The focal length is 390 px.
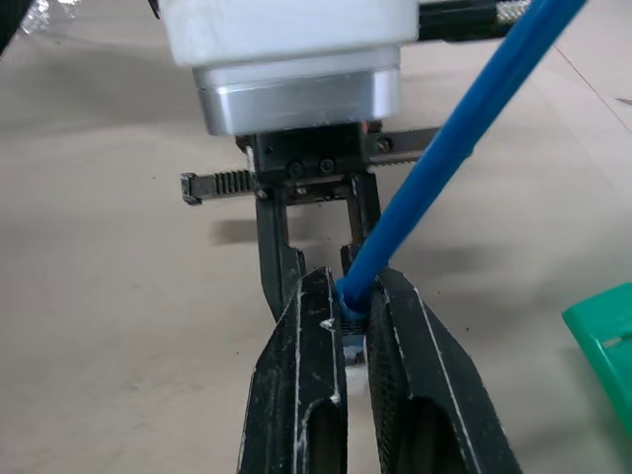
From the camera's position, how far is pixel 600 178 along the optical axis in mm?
199

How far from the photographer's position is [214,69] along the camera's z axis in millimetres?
77

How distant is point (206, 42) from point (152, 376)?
0.377 feet

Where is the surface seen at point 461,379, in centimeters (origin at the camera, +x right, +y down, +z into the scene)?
(2.4, 2.2, 6.0)

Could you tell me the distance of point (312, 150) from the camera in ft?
0.399

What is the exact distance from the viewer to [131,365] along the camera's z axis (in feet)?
0.460

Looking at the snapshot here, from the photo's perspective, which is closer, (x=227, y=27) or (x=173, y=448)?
(x=227, y=27)

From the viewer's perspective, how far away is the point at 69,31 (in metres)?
0.257

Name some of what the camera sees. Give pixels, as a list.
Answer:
- blue cable [464, 138]

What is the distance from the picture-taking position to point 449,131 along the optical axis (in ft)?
0.202

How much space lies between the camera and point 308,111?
0.082 metres

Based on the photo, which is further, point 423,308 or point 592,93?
point 592,93

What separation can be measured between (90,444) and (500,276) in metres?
0.165

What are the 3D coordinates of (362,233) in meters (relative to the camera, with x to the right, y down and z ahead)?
(0.018, -0.001, 0.135)

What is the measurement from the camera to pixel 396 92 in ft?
0.279

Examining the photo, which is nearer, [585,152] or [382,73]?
[382,73]

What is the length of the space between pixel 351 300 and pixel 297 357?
0.076ft

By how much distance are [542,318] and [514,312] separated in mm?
11
